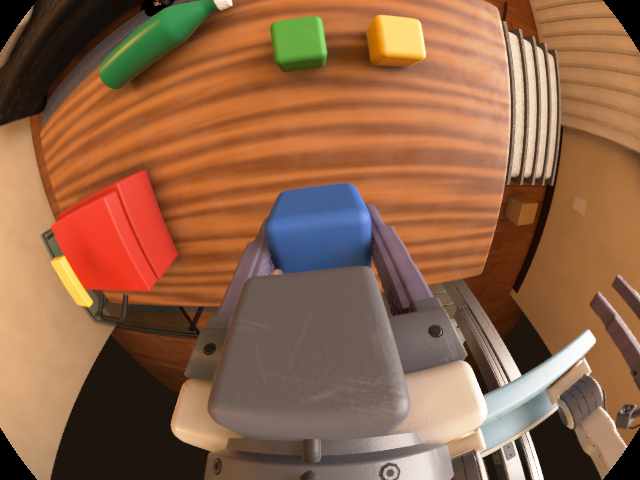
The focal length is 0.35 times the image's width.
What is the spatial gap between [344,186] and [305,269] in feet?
0.205

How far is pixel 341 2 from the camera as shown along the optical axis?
0.593ft

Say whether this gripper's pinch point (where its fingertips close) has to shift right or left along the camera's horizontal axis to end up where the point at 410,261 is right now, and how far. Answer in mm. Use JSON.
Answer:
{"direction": "right", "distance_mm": 42}

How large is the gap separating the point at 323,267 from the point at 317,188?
0.186 ft

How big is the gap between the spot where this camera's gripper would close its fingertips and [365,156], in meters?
0.183

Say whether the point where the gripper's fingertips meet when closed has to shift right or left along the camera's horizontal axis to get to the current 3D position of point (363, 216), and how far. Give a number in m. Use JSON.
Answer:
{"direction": "right", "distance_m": 0.023}

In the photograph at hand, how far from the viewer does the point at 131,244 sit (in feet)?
0.851

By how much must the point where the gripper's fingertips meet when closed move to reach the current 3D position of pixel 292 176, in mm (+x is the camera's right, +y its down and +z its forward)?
(-40, -78, 149)

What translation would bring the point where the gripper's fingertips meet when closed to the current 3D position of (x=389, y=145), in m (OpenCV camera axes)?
(0.101, -0.122, 0.126)

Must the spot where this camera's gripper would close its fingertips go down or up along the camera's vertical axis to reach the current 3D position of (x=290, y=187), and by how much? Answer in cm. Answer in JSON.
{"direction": "up", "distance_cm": 6.3}

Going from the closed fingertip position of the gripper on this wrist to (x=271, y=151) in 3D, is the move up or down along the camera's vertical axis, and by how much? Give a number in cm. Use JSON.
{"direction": "up", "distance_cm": 11.1}

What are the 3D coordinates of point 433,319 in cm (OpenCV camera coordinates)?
(3.4, 2.4, 5.8)

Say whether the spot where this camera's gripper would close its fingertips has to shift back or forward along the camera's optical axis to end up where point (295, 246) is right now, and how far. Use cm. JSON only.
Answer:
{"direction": "back", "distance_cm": 4.8}

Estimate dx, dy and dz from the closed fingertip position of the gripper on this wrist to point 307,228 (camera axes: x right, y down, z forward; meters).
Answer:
(-0.006, 0.009, -0.053)

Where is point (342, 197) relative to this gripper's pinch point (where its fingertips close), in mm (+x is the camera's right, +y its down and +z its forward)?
(14, -10, -37)

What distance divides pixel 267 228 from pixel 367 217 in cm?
5.3

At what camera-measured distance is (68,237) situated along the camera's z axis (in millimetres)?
232

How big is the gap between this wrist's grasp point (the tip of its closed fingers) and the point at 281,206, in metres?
0.044

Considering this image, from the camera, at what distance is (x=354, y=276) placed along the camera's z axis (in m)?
0.047

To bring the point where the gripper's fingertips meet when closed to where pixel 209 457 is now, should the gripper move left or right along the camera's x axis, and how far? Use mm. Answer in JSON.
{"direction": "left", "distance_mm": 25}
